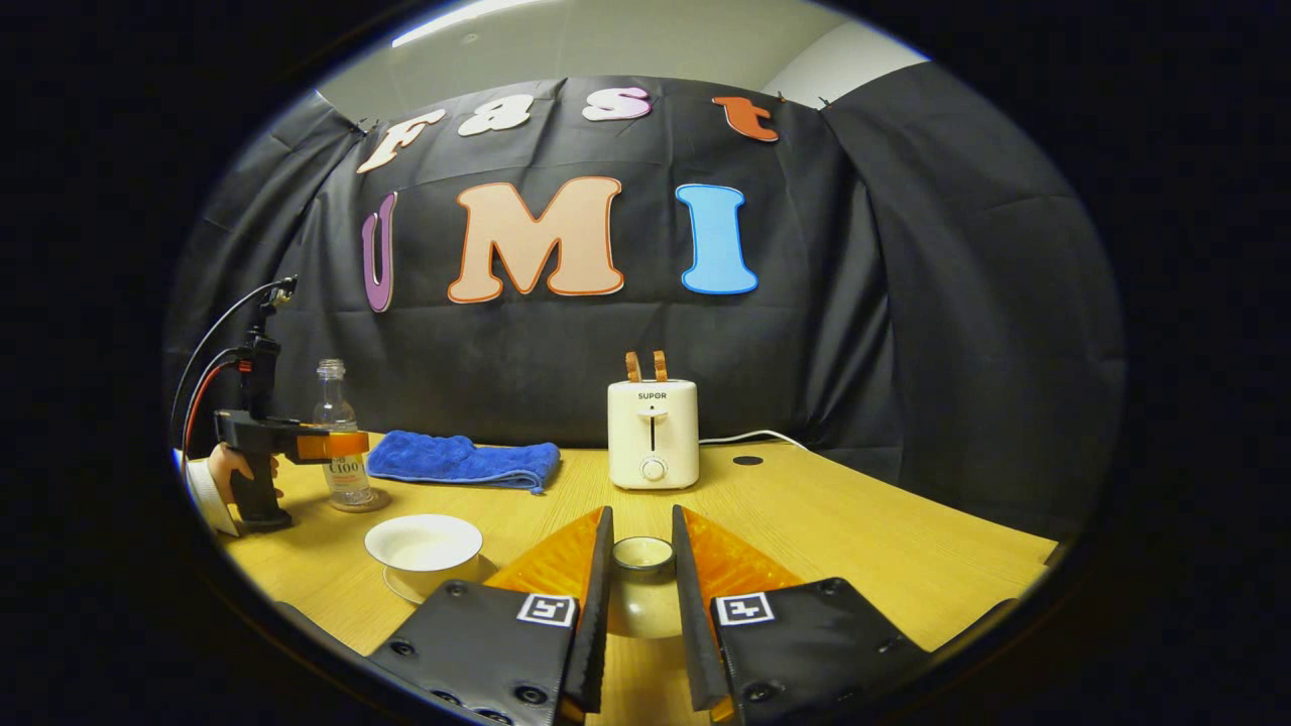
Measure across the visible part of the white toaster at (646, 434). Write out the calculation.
Actual size ≈ 12.8 cm
Edges: (609, 435), (697, 433)
Size in the image = √((697 - 609)² + (435 - 433)²) = 88 px
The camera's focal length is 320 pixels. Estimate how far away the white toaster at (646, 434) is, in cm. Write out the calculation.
Depth = focal length · actual size / size in the image = 320 · 12.8 / 88 = 46.5 cm
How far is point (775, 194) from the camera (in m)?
0.668
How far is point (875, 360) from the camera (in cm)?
59.8
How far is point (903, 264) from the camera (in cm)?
51.2
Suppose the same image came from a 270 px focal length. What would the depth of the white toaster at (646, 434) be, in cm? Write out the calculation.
Depth = focal length · actual size / size in the image = 270 · 12.8 / 88 = 39.3 cm
